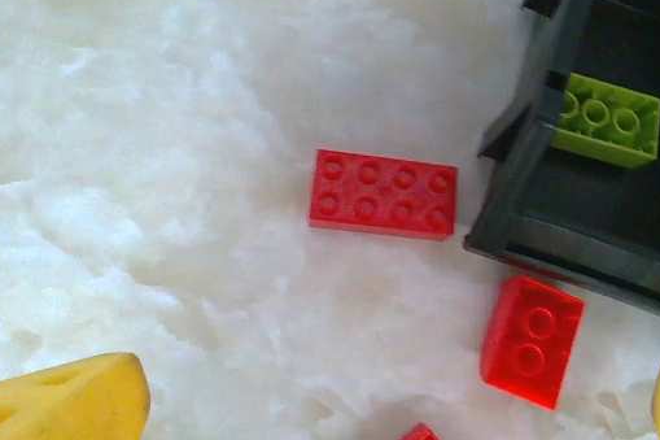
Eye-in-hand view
[request] Hey, can you tell whether the gripper is left or right of the small red studded brick seen at <362, 192> in this picture?
[reply] right
[request] left or right: gripper position relative to the lime green lego seen at <610, 123> in the image?
[reply] left
[request] The lime green lego seen at <610, 123> doesn't move. Which direction in the frame, up or down, does the small red studded brick seen at <362, 192> have to travel to reach it?
[reply] up
